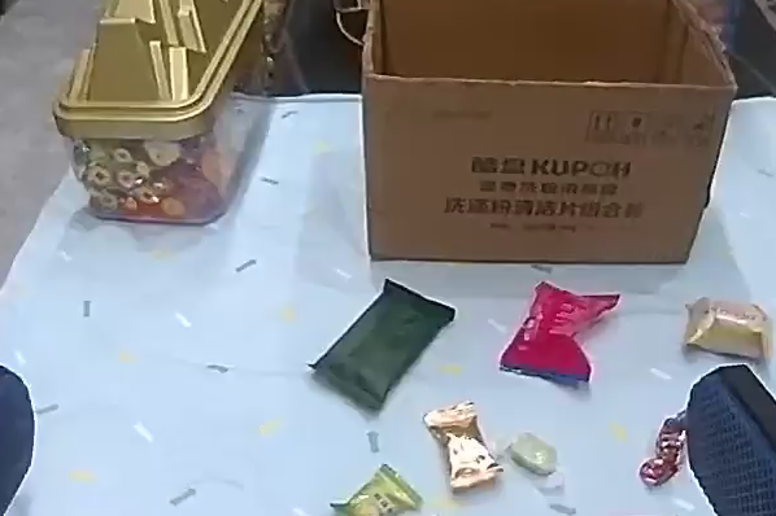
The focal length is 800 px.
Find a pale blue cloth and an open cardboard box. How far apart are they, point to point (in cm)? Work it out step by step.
Pale blue cloth: at (162, 432), depth ≈ 44.1 cm
Open cardboard box: at (545, 121), depth ≈ 47.2 cm
Difference across the image ≈ 29.3 cm
Depth difference = 47.2 − 44.1 = 3.1 cm
Straight-line distance = √(difference across the image² + depth difference²) = √(29.3² + 3.1²) = 29.5 cm
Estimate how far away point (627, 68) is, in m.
0.604
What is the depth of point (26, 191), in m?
1.313
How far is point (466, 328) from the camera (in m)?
0.502
